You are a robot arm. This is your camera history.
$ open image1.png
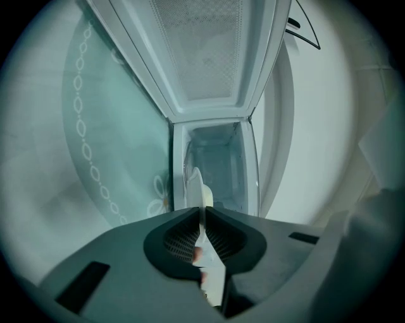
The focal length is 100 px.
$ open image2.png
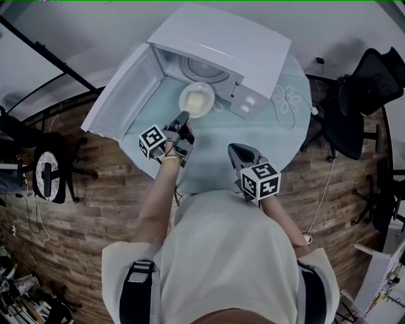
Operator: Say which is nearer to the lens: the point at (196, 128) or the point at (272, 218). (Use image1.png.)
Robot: The point at (196, 128), by the look of it.
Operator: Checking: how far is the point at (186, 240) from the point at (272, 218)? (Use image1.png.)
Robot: About 135.7 cm apart.
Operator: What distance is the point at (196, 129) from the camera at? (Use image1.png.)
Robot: The camera is 31.7 cm from the point at (196, 129).
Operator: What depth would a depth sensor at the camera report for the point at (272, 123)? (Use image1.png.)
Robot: Roughly 65.4 cm.
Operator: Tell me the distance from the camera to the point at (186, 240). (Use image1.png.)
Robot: Its depth is about 7.3 cm.
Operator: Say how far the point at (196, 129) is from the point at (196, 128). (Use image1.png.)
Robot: I'd say 1.1 cm.
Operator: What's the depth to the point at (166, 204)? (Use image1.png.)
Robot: Looks like 24.2 cm.
